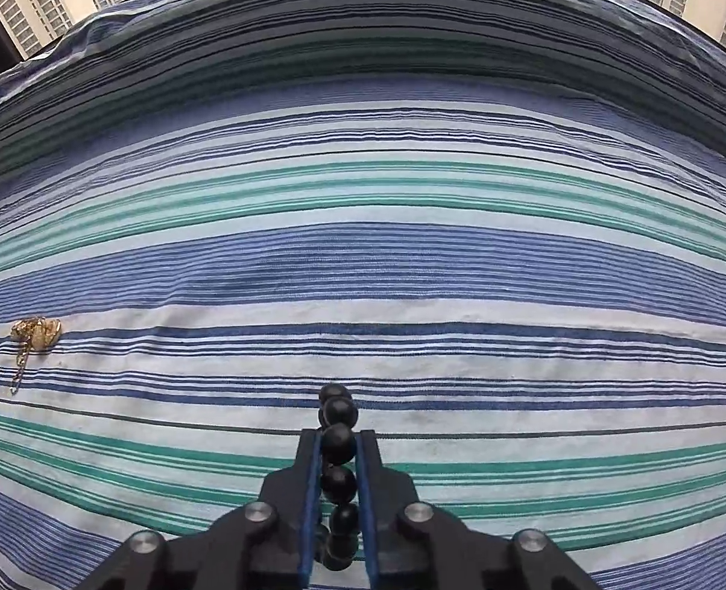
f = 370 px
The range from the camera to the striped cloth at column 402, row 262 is 21.0 cm.
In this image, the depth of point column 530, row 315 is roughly 19.2 cm.
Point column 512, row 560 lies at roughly 5.7 cm from the camera.
